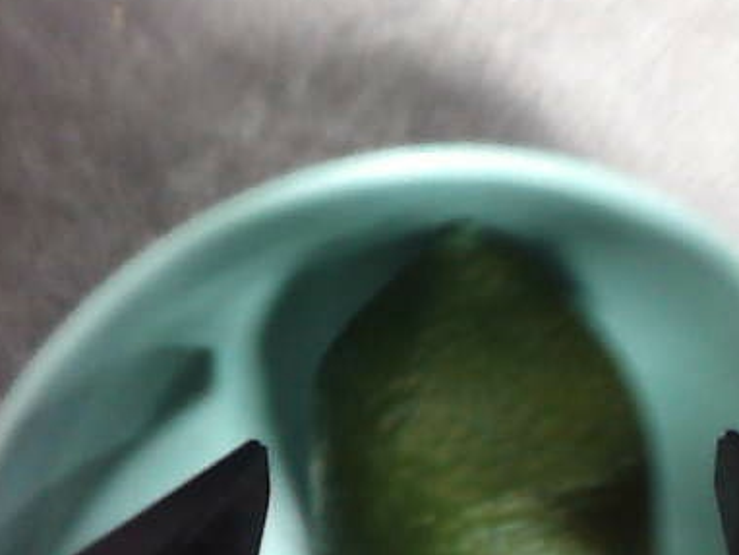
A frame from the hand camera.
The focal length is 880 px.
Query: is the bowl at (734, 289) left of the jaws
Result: No
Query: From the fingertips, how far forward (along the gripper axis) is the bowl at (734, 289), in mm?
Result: Approximately 11 millimeters.
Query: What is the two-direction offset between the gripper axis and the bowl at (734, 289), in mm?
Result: The gripper should go 33 millimeters to the right and 22 millimeters up.
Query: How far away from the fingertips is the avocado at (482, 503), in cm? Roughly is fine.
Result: The gap is 1 centimeter.
